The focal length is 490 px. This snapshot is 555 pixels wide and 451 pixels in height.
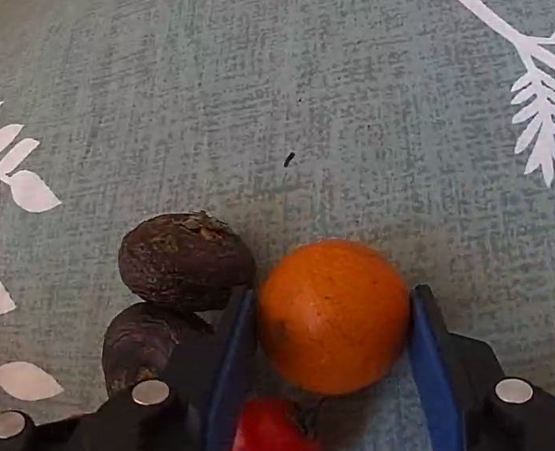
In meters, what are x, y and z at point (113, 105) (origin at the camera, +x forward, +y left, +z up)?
(0.210, 0.076, 0.053)

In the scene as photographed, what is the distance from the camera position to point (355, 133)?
0.524 feet

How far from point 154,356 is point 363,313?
5.7 centimetres

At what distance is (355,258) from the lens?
0.375 feet

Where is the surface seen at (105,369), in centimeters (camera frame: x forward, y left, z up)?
(13.4, 5.1, -4.3)

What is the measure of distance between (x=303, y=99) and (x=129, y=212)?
0.078m

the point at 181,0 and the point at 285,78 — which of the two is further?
the point at 181,0

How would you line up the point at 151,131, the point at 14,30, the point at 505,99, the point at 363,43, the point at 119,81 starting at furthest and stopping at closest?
the point at 14,30, the point at 119,81, the point at 151,131, the point at 363,43, the point at 505,99

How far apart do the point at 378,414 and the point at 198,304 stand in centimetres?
5.7

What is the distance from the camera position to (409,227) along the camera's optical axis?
0.141 m

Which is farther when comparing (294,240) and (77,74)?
(77,74)

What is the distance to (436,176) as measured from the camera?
0.143 meters

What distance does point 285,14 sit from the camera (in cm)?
19.3

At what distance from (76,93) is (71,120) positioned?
0.016 meters

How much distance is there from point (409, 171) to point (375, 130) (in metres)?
0.020

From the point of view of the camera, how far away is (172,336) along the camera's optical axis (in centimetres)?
12.5

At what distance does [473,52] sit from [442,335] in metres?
0.108

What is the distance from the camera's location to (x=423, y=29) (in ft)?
0.544

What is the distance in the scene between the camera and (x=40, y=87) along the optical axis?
23.8 cm

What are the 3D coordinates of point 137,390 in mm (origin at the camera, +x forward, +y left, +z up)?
(82, 25, -30)

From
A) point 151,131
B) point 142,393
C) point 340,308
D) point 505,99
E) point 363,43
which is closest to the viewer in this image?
point 142,393

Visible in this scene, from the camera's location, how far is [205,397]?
8.4 cm

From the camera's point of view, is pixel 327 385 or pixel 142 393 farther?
pixel 327 385
